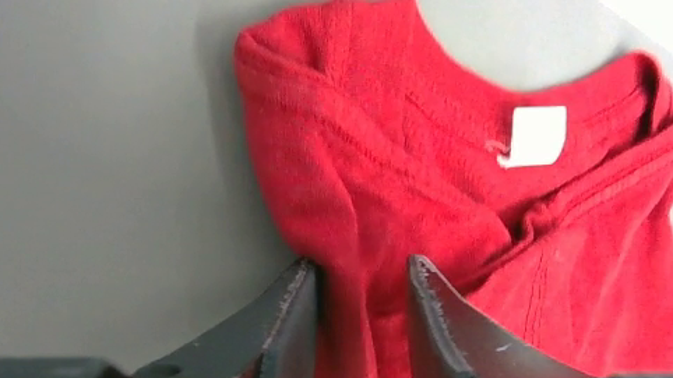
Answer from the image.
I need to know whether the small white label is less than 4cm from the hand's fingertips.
no
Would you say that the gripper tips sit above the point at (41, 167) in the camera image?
no
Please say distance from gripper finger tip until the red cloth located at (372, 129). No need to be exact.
4cm
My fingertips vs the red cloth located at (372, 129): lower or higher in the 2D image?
lower
